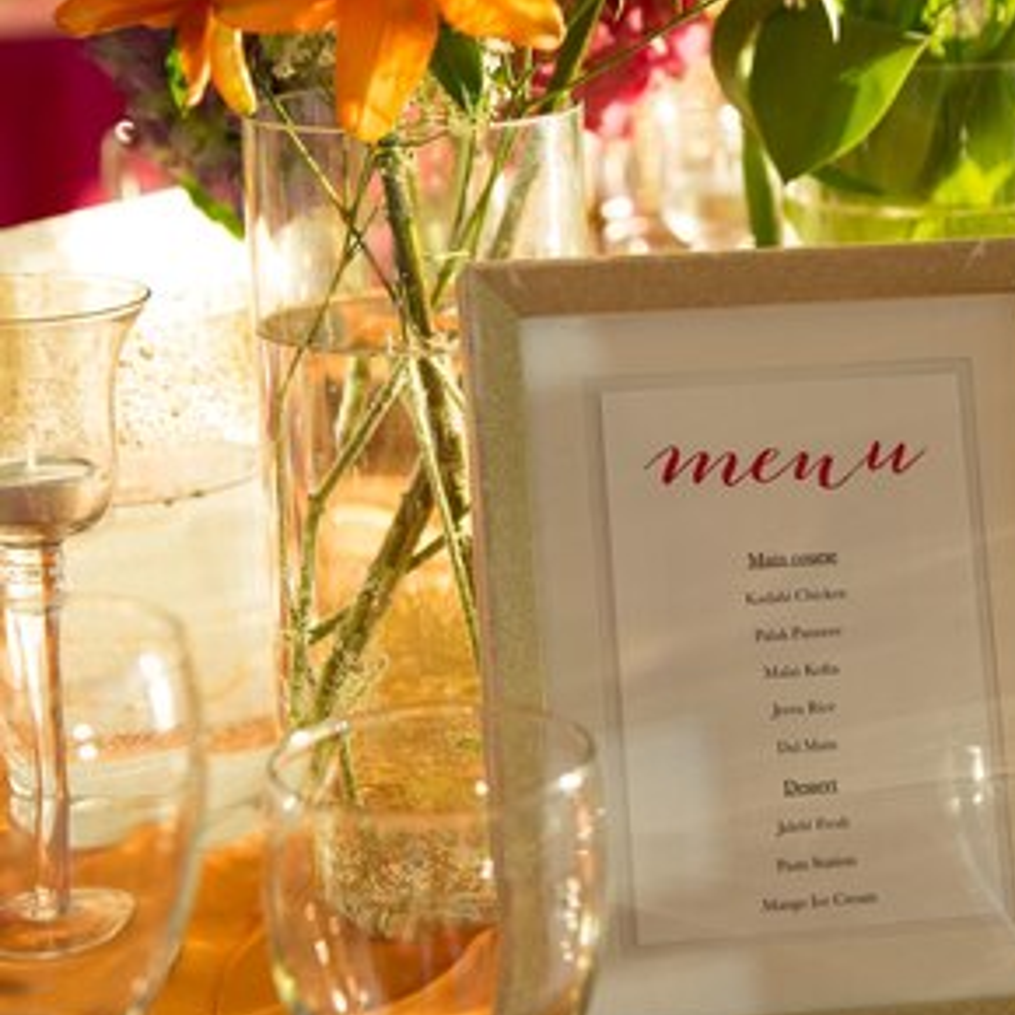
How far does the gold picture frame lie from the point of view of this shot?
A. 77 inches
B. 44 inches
B
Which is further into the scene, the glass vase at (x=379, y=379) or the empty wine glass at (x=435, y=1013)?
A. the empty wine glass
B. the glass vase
B
